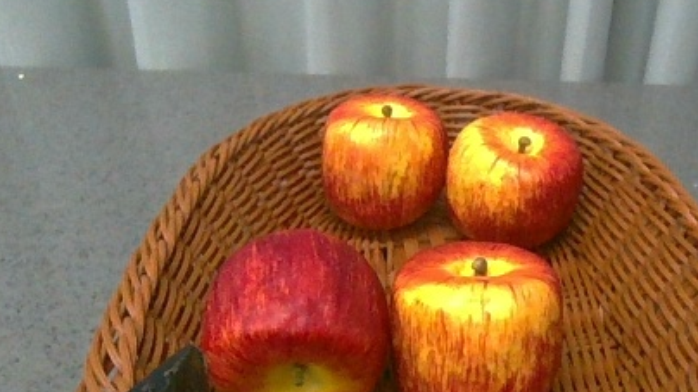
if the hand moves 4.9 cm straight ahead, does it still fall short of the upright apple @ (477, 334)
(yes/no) Yes
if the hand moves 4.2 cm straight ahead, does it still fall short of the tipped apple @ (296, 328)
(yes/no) Yes
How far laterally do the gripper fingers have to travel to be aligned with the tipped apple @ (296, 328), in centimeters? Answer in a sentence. With respect to the gripper tips, the lateral displacement of the tipped apple @ (296, 328) is 5.0 cm to the left.
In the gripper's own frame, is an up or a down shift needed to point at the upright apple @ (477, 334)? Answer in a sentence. To aim directly at the upright apple @ (477, 334), the end effector must shift, in its own frame, down.
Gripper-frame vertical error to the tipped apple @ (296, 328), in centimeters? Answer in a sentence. For the arm to point straight at the tipped apple @ (296, 328), its up/down shift in the gripper's frame is 8.0 cm down.
